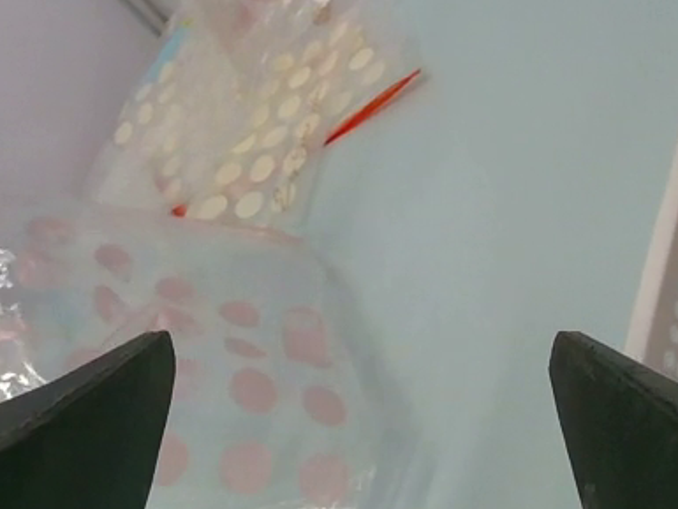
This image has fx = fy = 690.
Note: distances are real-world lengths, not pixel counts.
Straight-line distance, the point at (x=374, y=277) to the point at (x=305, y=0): 350 millimetres.
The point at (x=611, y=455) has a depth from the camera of 119 millimetres.
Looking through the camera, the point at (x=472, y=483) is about 361 millimetres away.
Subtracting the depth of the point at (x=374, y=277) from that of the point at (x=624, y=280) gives -111 millimetres.
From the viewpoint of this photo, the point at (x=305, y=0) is 688 millimetres away.
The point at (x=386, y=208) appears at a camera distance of 497 millimetres.
